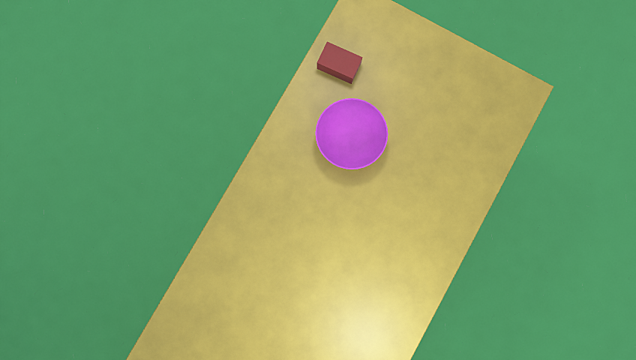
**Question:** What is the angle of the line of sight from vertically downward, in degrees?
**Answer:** 7

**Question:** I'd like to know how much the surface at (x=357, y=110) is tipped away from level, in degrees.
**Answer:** 49

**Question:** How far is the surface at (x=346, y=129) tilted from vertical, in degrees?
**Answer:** 90

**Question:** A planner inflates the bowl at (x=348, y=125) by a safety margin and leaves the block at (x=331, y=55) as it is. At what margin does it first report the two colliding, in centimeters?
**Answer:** 4.9

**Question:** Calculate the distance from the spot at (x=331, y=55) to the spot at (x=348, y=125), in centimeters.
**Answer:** 16.7

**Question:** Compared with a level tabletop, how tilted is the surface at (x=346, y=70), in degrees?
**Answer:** 1

